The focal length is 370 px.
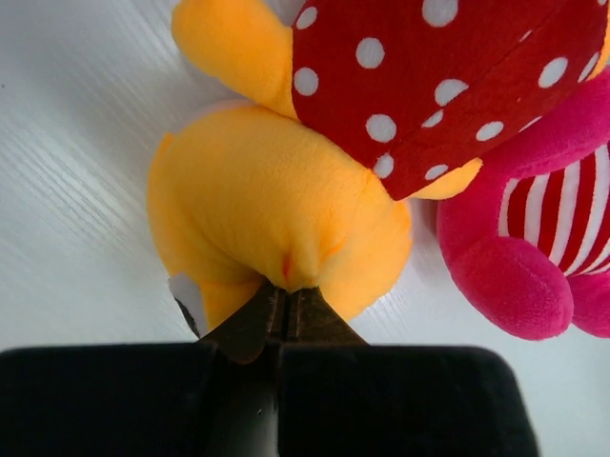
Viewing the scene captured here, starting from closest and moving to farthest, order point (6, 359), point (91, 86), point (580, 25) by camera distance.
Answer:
point (6, 359) → point (580, 25) → point (91, 86)

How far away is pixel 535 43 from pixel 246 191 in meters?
0.085

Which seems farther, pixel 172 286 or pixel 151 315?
pixel 151 315

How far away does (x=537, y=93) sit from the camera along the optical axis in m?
0.097

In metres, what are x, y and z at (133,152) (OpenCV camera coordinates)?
(-0.072, -0.034, 0.154)

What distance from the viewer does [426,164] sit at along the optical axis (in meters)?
0.117

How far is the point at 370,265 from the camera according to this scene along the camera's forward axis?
0.147 metres

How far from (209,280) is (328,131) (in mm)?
67

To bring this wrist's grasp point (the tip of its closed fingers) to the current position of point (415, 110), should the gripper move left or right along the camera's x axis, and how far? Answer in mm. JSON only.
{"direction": "right", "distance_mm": 36}

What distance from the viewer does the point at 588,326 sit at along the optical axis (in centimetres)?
18.8

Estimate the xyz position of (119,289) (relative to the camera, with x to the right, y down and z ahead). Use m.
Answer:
(-0.087, 0.026, 0.171)

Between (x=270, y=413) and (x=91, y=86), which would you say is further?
(x=91, y=86)

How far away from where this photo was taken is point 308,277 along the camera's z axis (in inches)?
4.56

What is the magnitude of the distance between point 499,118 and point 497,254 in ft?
0.236

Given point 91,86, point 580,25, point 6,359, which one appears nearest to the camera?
point 6,359

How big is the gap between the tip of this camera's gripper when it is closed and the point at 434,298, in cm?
11.6

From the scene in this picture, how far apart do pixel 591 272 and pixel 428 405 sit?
192 mm

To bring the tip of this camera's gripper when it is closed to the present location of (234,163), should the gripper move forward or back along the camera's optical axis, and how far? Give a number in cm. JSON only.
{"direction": "back", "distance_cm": 3.0}

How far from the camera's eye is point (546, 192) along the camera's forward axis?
0.147 metres

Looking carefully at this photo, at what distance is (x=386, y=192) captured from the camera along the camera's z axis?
126 mm

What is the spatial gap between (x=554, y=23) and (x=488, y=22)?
0.014 m

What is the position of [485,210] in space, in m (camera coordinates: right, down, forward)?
(0.074, -0.010, 0.155)

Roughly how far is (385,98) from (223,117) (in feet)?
0.182

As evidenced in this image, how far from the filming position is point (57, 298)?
0.165 metres

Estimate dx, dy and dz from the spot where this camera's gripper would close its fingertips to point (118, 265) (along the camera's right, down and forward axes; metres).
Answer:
(-0.080, -0.002, 0.018)

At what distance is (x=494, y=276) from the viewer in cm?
15.8

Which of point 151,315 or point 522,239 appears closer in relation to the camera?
point 522,239
